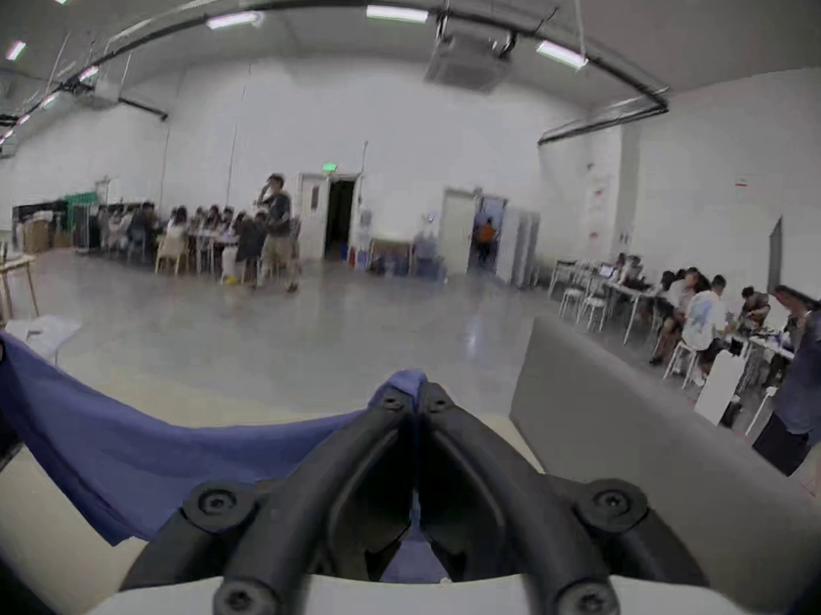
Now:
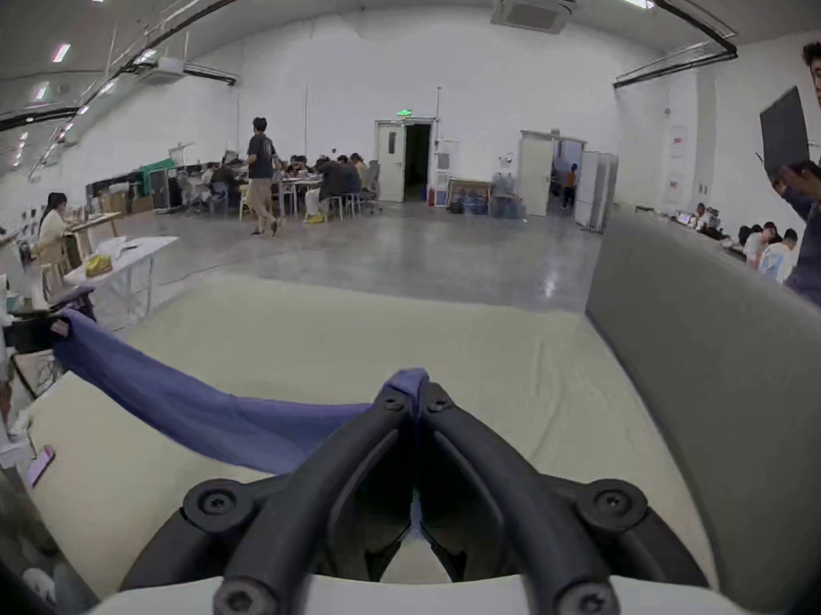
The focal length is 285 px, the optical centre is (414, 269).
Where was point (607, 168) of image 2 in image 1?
[529, 225]
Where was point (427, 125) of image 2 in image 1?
[351, 181]
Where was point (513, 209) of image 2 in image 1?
[434, 269]
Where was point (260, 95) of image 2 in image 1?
[190, 134]
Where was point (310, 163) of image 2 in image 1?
[230, 216]
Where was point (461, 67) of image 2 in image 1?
[390, 123]
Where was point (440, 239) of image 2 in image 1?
[359, 300]
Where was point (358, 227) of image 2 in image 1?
[275, 289]
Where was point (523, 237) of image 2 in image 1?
[444, 298]
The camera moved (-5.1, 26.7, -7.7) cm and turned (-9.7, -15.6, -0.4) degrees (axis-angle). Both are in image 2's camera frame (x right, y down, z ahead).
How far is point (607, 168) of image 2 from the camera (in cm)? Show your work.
Match in image 1: (529, 225)
Lens distortion: too large to triangulate
Estimated depth ~ 504.7 cm
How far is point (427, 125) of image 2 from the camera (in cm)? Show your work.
Match in image 1: (351, 181)
Lens distortion: too large to triangulate
Estimated depth ~ 647.3 cm
